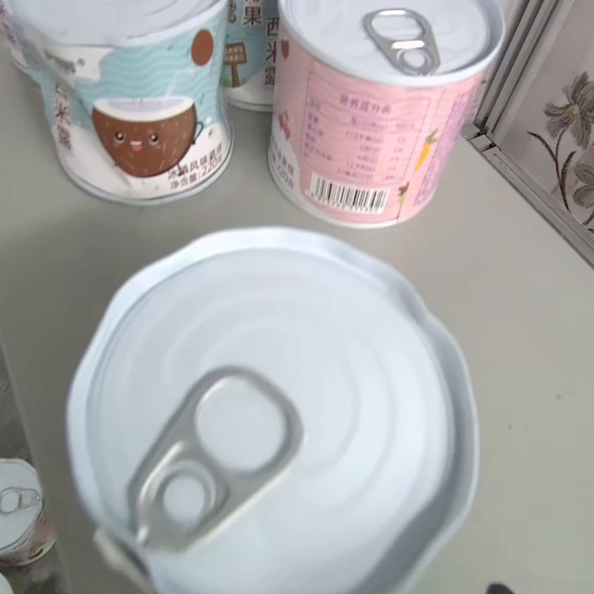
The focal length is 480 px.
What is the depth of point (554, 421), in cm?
15.8
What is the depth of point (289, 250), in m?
0.109
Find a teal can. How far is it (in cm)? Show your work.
Position in the image: (274, 424)
Opposite edges: (70, 469), (473, 395)
Apparent span = √((473 - 70)² + (469 - 395)²) = 410 px
Real span ≈ 7.4 cm
Distance = focal length × real span / apparent span = 480 × 7.4 / 410 = 8.7 cm
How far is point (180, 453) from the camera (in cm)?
8.3
